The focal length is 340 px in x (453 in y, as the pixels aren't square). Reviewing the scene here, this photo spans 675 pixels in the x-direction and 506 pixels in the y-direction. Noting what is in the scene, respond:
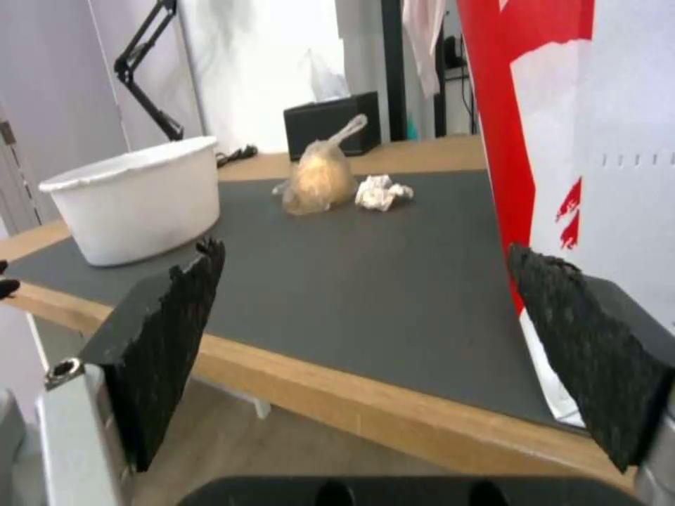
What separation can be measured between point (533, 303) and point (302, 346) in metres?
0.177

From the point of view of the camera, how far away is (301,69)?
921 millimetres

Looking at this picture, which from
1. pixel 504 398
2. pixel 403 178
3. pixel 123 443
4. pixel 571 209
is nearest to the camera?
pixel 123 443

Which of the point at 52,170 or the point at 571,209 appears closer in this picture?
the point at 571,209

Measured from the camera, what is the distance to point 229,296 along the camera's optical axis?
0.333 metres

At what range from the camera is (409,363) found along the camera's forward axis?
0.222 meters

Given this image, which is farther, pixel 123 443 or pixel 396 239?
pixel 396 239

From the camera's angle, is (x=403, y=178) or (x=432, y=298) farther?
(x=403, y=178)

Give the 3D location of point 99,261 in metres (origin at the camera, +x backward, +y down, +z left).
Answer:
(-0.439, 0.008, 0.308)

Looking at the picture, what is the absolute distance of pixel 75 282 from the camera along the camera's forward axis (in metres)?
0.427

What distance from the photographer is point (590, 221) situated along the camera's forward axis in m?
0.143

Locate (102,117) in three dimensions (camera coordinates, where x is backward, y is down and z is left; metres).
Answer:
(-1.182, -0.352, 0.821)

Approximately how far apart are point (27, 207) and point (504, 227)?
1237mm

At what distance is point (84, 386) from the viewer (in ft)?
0.215

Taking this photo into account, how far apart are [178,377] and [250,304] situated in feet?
0.740

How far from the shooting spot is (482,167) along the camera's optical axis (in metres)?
0.530

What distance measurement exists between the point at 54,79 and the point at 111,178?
93.8 cm

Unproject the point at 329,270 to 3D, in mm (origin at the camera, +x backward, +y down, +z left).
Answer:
(-340, 14, 9)

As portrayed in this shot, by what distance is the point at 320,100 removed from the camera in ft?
2.720

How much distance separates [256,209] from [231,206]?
61 mm

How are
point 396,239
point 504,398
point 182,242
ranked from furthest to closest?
point 182,242 → point 396,239 → point 504,398

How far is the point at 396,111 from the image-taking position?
950mm

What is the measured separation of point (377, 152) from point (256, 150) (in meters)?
0.468
